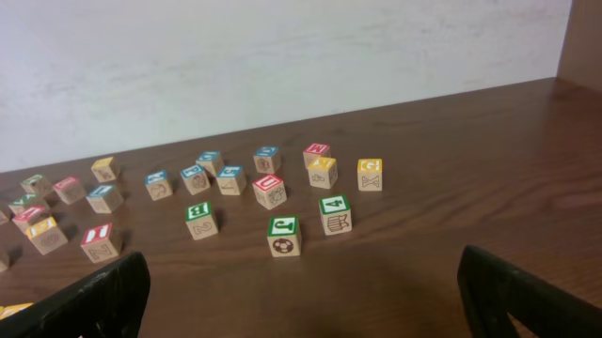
Q: Distance between the surface at [107, 86] and the surface at [208, 257] please
a) 81.4 centimetres b) 11.5 centimetres c) 42.4 centimetres d) 22.0 centimetres
A: c)
Q: How far into the scene is the surface at [574, 251], counting from the camera?
a) 14.5 centimetres b) 26.7 centimetres
A: b)
Q: So is the surface at [234, 277] further from the camera than 62 centimetres, would you say?
a) Yes b) No
A: b)
Q: So is the surface at [96, 239] further from the camera than 10 centimetres, would you say?
a) No b) Yes
A: b)
Q: How far is it from the surface at [336, 83] over to the surface at [96, 239]?
a) 46.1 centimetres b) 89.1 centimetres
A: a)
Q: Work out how far the surface at [107, 86] is from the camera's viewpoint.
a) 123.3 centimetres b) 56.3 centimetres
A: b)
Q: Need the farther of the surface at [208, 257] and the surface at [336, 83] from the camera.
a) the surface at [208, 257] b) the surface at [336, 83]
A: b)
Q: dist the surface at [50, 224] to the surface at [574, 251]?
a) 57.3 centimetres b) 100.7 centimetres
A: a)
